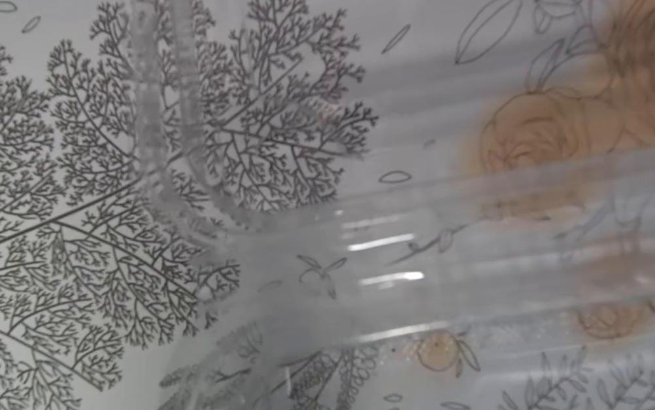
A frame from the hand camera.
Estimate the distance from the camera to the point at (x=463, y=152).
12.2 cm
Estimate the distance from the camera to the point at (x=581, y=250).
12.5 cm
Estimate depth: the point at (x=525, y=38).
12.5 cm
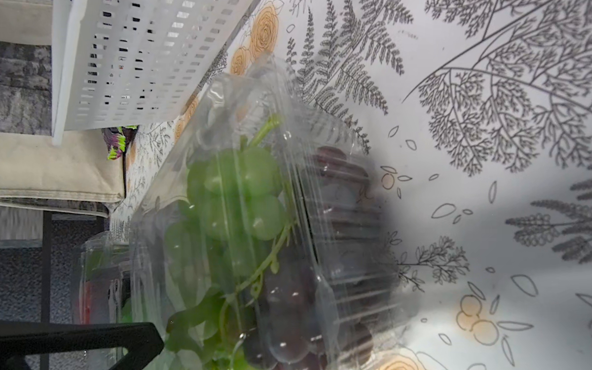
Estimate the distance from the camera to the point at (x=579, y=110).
9.3 cm
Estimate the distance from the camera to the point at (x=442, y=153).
13.0 cm
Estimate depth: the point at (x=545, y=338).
9.4 cm
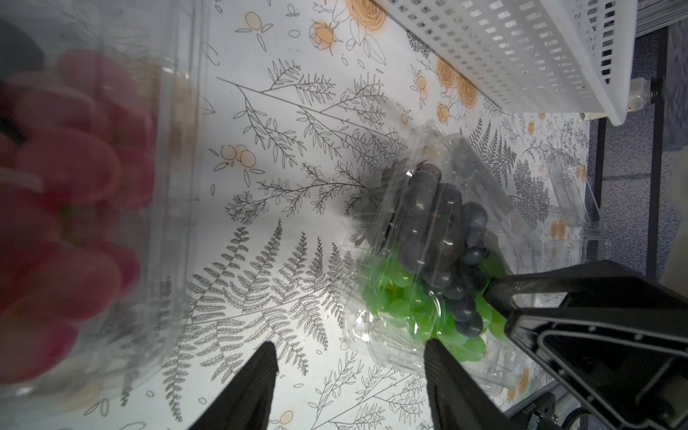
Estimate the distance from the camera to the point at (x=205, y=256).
13.3 cm
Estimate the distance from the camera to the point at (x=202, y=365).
13.4 cm
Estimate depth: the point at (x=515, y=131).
34.1 cm
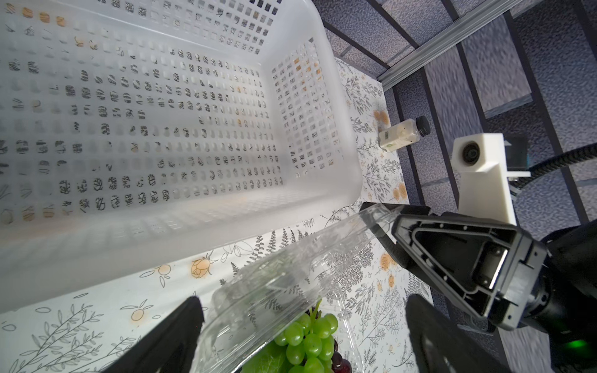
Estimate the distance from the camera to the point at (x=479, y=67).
50.3 cm
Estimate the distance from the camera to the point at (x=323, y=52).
27.3 cm
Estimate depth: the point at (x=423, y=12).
47.6 cm
